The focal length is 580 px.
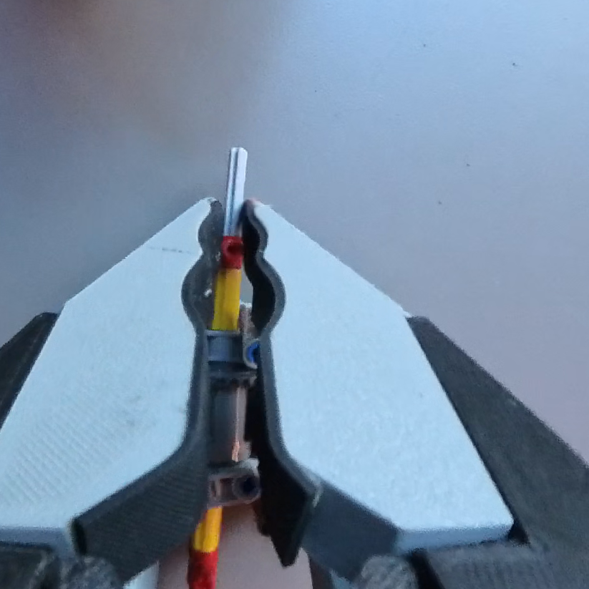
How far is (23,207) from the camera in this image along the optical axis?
0.15m

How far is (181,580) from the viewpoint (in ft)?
0.55

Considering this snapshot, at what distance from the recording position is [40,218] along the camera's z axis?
155 mm

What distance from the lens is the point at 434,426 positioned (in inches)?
3.17

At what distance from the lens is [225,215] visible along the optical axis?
0.14 m

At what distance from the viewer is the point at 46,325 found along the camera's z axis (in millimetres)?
90

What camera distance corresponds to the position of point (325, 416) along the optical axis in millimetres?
80
